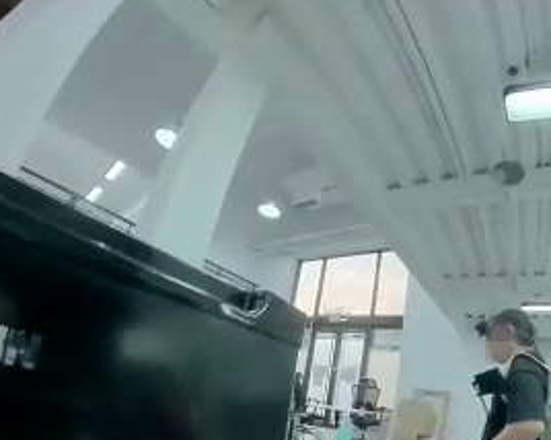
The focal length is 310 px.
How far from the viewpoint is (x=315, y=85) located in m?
1.999

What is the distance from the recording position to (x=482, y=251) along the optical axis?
3017 millimetres

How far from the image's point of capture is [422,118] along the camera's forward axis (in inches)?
78.92

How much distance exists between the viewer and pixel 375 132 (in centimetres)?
226.5

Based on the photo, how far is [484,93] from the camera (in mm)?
1666

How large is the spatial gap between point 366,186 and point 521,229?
165.4cm

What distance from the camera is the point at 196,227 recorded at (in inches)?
48.46

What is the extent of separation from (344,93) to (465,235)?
193.9 centimetres

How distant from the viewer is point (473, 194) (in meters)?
2.141

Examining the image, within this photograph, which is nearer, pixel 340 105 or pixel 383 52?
pixel 383 52

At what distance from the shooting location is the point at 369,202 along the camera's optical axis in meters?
2.541

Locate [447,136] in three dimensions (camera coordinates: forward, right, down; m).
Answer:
(2.037, 1.141, -0.648)

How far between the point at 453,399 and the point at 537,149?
4.364 metres

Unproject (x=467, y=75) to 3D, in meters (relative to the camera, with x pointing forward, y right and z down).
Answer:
(1.629, 1.028, -0.919)

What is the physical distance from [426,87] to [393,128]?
1.350ft

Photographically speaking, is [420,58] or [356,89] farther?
[356,89]

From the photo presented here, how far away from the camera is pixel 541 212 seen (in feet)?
7.236

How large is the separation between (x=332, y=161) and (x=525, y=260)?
2577 millimetres

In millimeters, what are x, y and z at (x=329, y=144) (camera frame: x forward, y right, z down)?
(2136, 344, -505)

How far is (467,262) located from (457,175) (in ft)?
5.165
